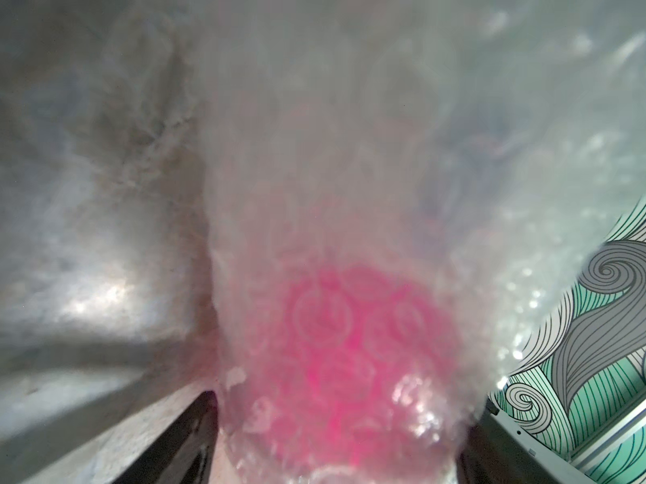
camera depth of the spot at pixel (133, 55): 51 mm
the spot at pixel (90, 327) camera depth: 65 mm
z offset the spot at pixel (537, 370) from the spot at pixel (223, 418): 588 mm
lens-to-spot at pixel (123, 363) distance: 75 mm
the spot at pixel (536, 355) depth value: 663 mm
the spot at pixel (536, 355) to the spot at pixel (537, 370) dist: 40 mm
